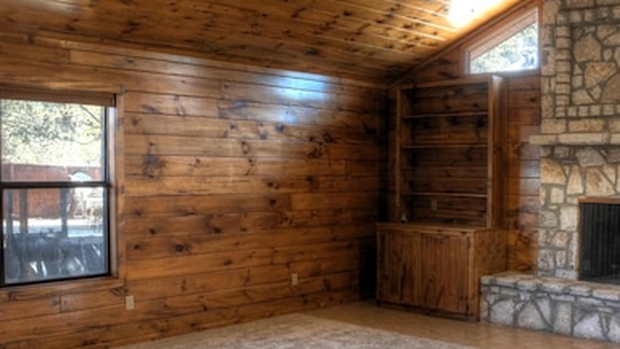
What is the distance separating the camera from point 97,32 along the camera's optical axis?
5423mm

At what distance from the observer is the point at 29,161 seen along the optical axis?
5.34 metres

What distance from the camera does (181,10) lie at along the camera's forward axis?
5381 millimetres

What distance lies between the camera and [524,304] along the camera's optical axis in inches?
245

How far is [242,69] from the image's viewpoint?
6.44 m

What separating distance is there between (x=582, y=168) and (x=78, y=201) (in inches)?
165

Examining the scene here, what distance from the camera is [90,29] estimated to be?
5.35 metres

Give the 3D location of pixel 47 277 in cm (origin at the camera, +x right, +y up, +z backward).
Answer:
(-191, -75, -542)

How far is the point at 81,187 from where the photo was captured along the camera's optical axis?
18.3 feet

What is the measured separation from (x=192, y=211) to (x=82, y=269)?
0.98m

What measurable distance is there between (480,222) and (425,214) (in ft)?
2.22

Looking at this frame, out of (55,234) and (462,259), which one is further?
(462,259)

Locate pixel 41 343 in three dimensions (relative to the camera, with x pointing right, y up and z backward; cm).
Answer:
(-190, -120, -525)

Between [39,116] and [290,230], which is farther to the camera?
[290,230]

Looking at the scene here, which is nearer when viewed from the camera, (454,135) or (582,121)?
(582,121)

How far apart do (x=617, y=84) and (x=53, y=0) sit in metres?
4.44

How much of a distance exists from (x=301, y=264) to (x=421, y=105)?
6.93 feet

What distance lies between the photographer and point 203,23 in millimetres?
5647

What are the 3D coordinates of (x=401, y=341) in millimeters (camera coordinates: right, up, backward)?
(726, -1324, -5690)

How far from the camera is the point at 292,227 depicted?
6.88 meters

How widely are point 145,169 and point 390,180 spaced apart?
2871 millimetres
